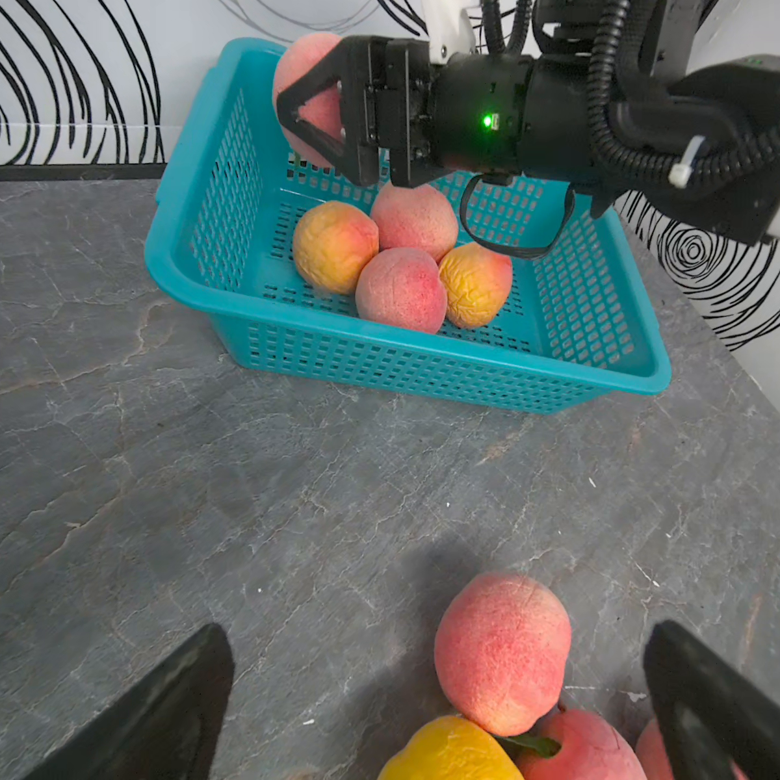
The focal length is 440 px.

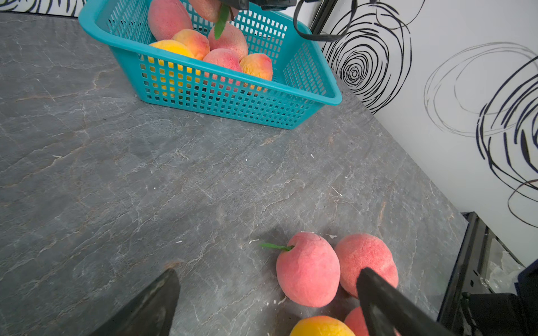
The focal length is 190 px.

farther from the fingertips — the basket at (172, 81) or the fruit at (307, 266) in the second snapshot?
The basket

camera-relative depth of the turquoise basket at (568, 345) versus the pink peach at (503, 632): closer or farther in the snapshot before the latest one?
Farther

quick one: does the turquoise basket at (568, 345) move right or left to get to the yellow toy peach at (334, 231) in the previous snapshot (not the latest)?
Left

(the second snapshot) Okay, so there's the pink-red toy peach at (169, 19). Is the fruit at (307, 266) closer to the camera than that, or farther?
Closer

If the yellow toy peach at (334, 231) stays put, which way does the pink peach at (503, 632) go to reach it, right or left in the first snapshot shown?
Left

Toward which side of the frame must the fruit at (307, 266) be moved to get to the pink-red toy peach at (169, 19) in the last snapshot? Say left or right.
Left

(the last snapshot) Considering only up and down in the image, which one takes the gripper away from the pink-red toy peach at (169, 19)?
Down

